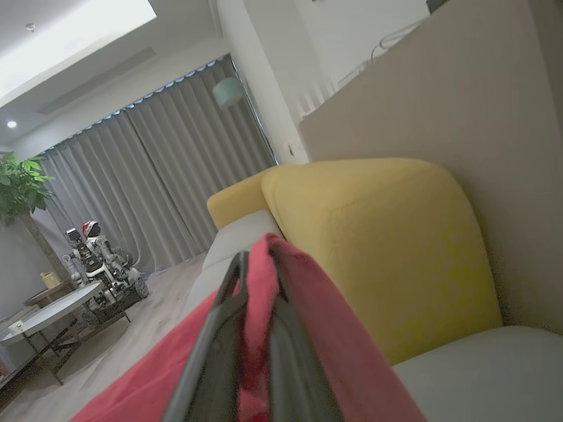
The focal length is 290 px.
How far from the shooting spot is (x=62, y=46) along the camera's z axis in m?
2.623

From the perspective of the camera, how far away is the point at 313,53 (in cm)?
175.9

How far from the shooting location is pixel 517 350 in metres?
0.460

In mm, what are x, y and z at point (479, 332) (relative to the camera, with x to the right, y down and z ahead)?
(398, 244, 598)

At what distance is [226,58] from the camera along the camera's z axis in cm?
353.9

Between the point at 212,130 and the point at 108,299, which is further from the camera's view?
the point at 212,130

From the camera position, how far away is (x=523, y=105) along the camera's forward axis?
43.1 cm

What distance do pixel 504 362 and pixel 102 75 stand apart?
3.976m

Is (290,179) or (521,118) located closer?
(521,118)

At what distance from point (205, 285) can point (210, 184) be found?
2514mm

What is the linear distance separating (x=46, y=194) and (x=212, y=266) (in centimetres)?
251.7

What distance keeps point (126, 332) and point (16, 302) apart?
52.04 inches

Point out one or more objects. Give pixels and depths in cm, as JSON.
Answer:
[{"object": "round table", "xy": [51, 310], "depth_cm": 190.5}, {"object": "yellow sofa backrest", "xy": [380, 246], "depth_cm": 54.8}]

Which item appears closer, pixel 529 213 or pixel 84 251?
pixel 529 213

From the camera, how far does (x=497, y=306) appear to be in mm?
598

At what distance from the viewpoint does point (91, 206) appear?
3580 millimetres

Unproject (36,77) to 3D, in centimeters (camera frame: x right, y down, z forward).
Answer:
(-233.4, -129.5, 258.9)

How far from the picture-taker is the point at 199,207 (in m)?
3.733
